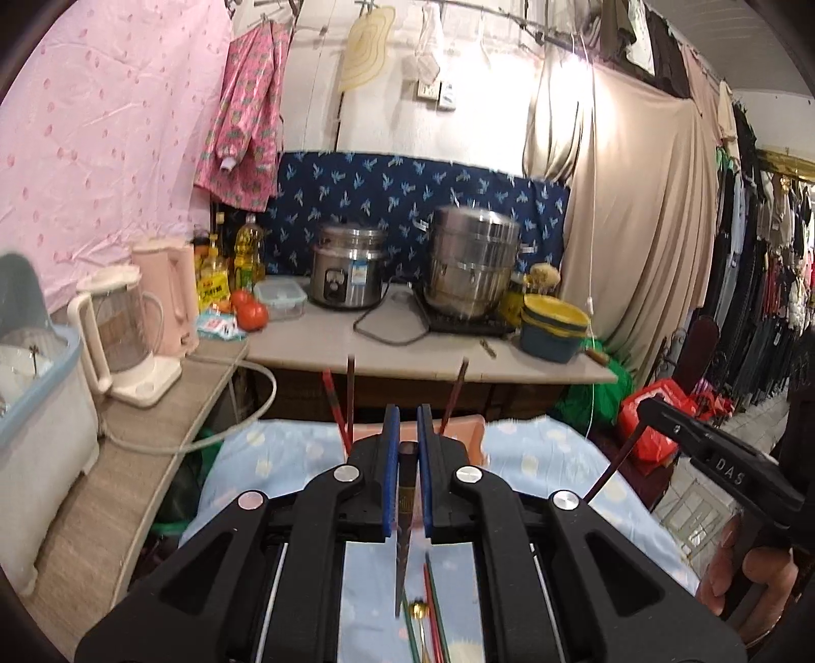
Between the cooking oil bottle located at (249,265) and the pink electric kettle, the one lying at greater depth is the cooking oil bottle.
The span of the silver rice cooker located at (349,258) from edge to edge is 22 centimetres.
